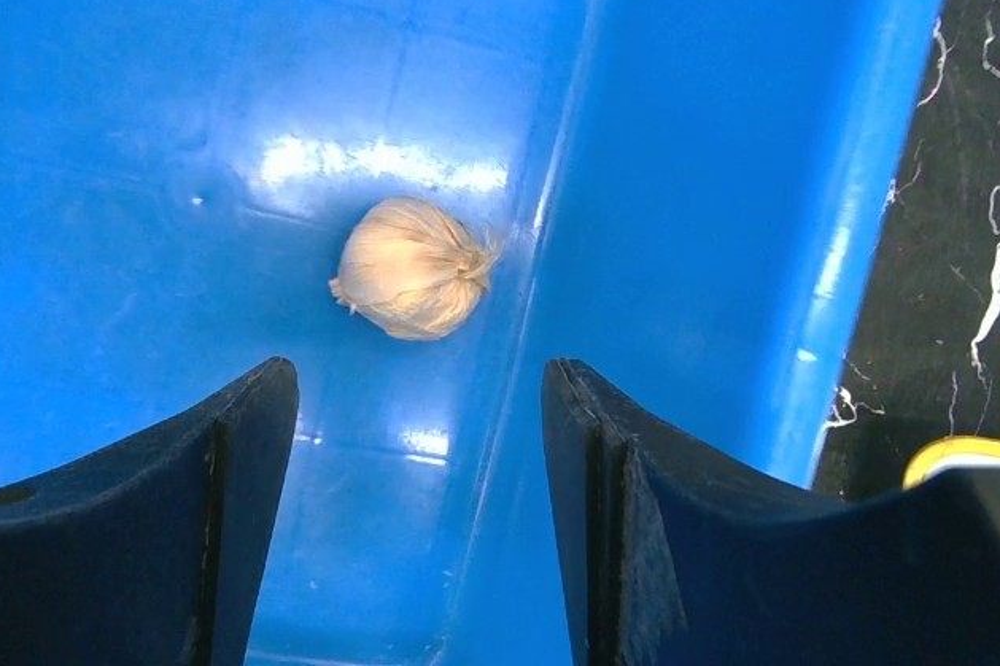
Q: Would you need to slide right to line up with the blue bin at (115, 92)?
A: No.
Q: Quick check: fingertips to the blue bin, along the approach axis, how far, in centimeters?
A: 11.3
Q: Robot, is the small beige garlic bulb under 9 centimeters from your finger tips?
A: Yes.
